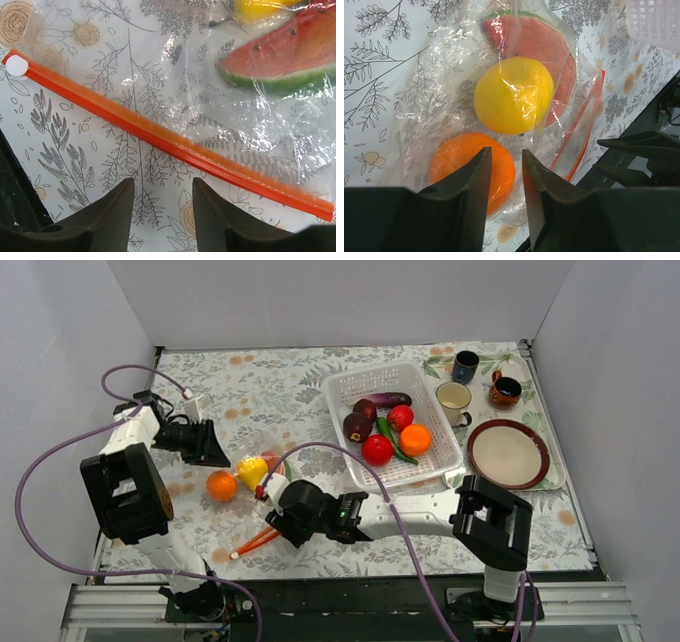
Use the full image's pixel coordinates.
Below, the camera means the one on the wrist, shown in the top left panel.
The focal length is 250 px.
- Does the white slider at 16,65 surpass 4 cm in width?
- No.
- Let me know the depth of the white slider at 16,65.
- 7.3 in.
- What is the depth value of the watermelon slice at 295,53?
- 7.4 in.
